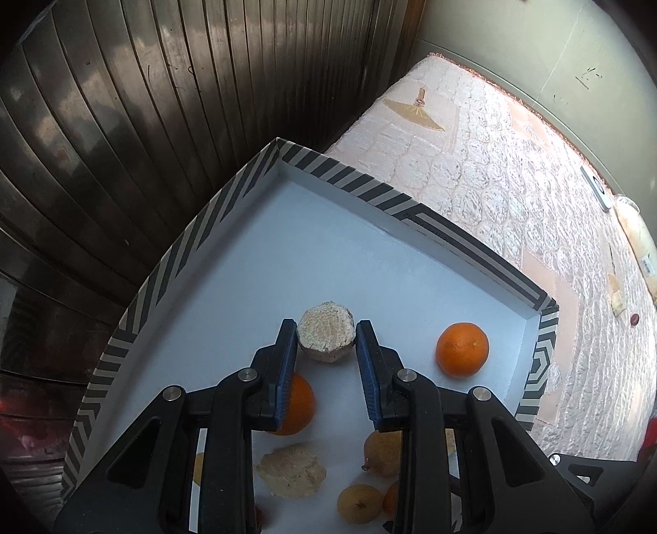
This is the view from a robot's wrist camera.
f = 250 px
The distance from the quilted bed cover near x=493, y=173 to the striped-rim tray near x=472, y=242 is 0.14 meters.
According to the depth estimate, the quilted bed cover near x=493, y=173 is 0.21 meters from the camera.
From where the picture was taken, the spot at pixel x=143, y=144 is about 0.14 meters away.
